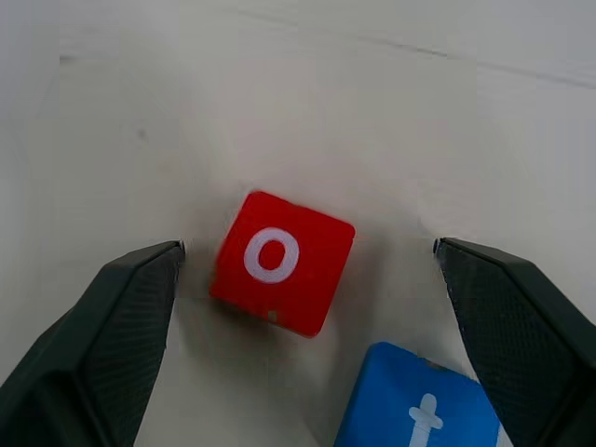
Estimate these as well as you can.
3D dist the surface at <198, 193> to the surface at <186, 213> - 8 mm
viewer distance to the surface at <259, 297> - 98 mm
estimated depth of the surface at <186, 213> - 119 mm
